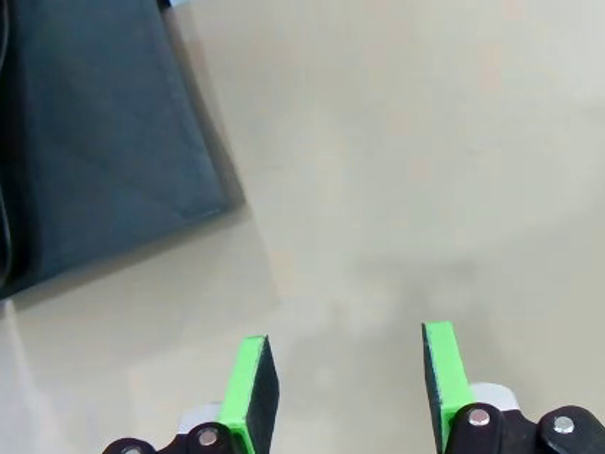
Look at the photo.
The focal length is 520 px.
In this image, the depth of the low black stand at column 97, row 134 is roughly 31.9 centimeters.
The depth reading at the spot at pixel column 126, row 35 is 31.3 centimeters.
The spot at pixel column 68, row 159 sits 32.1 centimeters from the camera.
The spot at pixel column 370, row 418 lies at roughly 33.8 centimeters from the camera.
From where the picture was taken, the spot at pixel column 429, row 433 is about 33.0 centimeters away.
